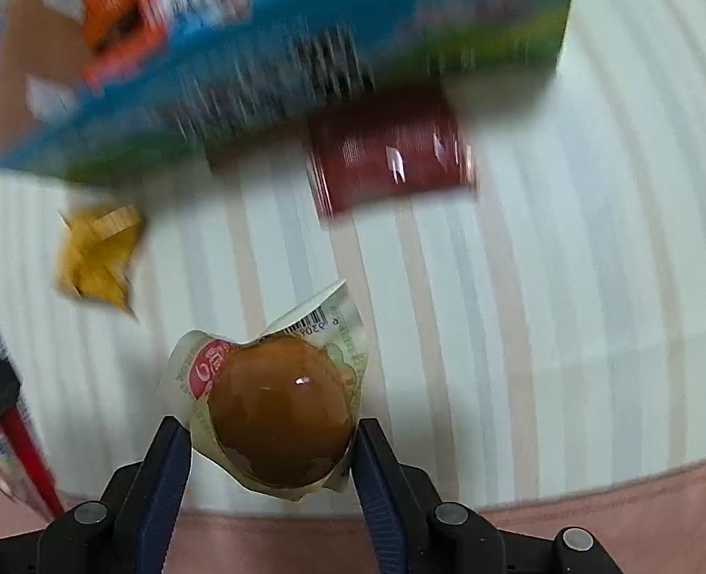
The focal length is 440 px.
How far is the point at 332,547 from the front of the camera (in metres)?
0.239

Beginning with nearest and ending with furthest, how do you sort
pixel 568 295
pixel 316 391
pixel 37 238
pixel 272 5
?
pixel 316 391 < pixel 272 5 < pixel 568 295 < pixel 37 238

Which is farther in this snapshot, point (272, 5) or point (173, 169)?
point (173, 169)

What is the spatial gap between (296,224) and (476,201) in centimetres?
10.3

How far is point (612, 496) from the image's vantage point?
0.648 ft

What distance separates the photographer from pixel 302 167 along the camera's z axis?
10.02 inches

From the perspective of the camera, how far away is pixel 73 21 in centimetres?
26.5

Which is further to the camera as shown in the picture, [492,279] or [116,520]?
[492,279]

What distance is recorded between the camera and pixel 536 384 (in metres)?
0.214

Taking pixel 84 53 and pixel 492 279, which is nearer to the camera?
pixel 492 279

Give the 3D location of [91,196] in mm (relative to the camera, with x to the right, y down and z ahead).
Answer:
(-206, -76, 304)

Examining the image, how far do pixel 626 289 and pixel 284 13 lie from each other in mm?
206

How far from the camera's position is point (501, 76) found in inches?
8.64

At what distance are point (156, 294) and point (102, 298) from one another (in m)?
0.041

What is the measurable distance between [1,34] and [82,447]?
1.117ft

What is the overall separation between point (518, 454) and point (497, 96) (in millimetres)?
193

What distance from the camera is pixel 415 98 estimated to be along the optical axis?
0.757 feet

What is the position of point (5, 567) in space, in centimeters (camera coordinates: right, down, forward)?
(-5.8, 4.9, 4.7)

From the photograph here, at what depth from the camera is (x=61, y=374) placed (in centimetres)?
30.9

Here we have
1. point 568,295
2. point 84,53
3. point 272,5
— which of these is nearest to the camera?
point 272,5

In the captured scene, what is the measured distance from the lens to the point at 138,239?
0.286 m

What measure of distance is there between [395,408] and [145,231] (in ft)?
0.677

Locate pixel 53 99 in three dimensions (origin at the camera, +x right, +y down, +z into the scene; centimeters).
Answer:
(-21.0, -14.5, 24.7)
